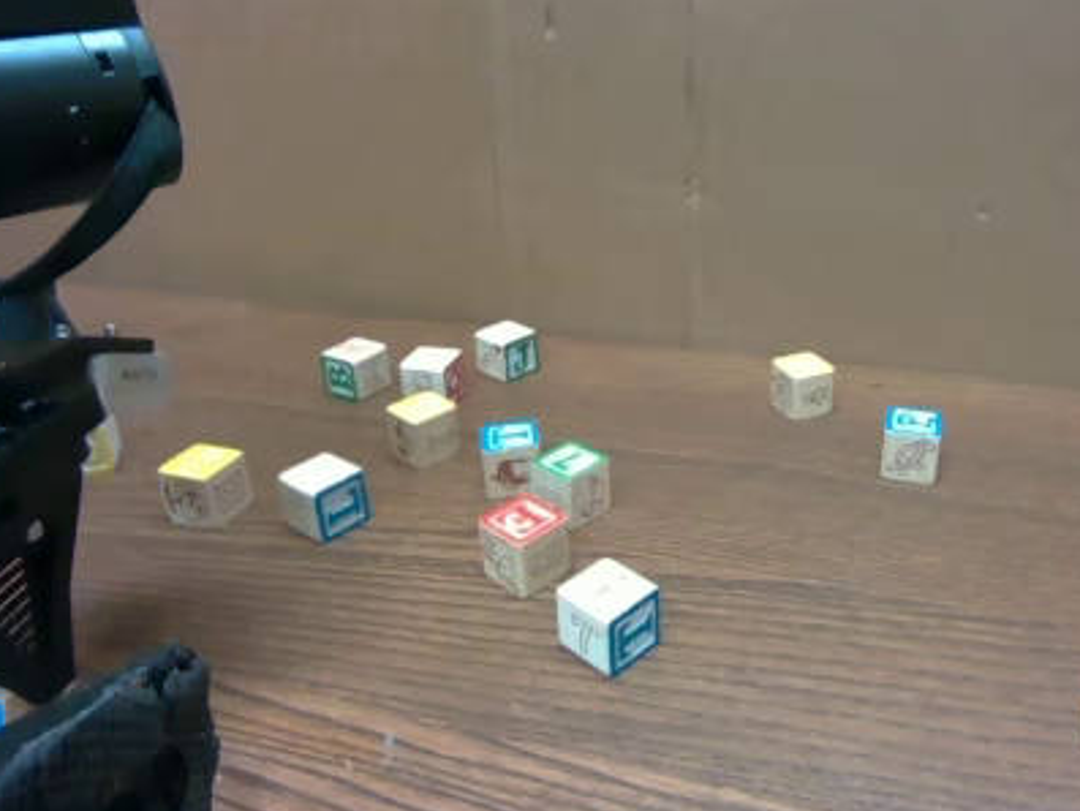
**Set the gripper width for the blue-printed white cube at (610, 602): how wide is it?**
I'd say 1.6 in.

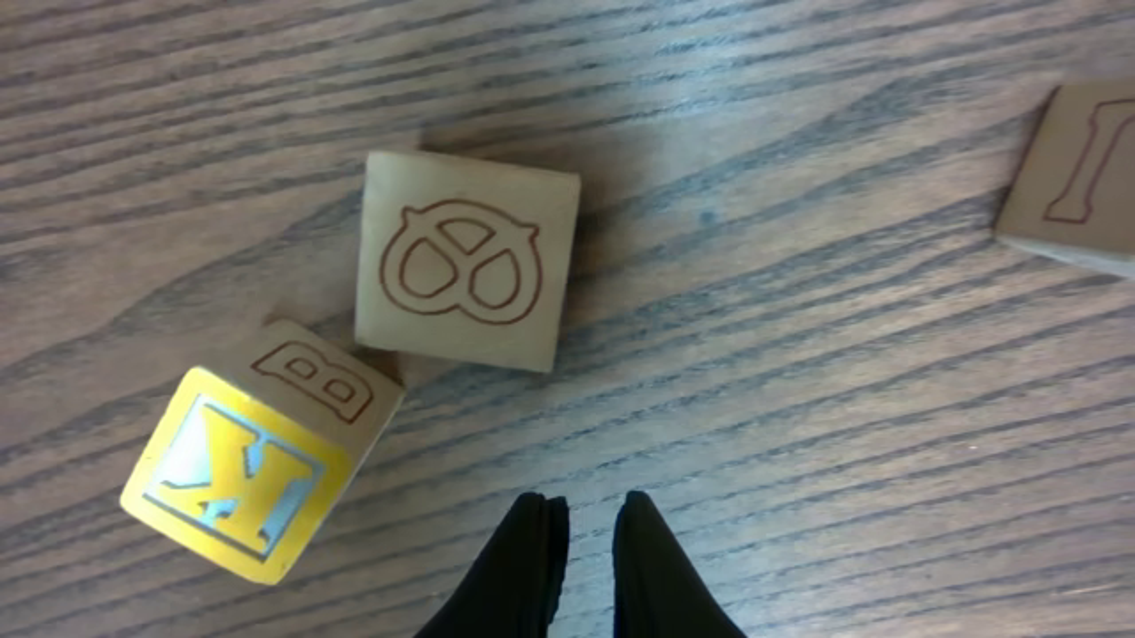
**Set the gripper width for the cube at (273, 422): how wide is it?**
I'd say 1.2 in.

